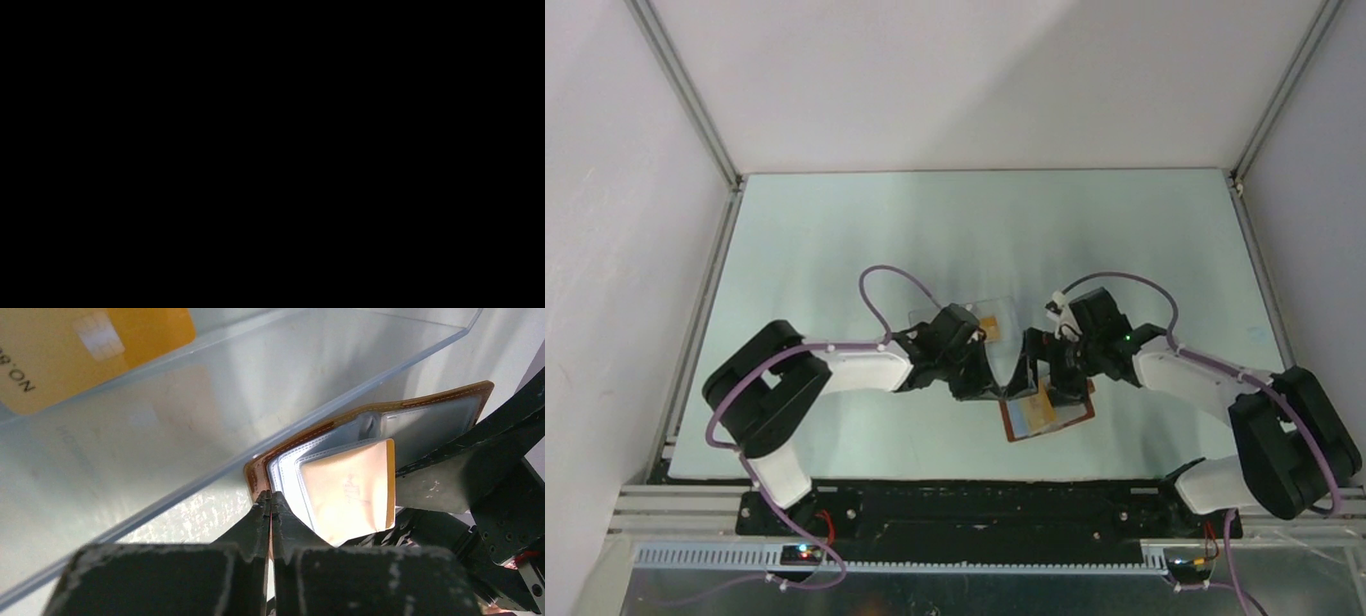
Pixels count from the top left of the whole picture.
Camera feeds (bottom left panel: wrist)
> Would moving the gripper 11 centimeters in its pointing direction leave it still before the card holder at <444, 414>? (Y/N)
N.
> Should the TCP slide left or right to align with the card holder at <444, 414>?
Right.
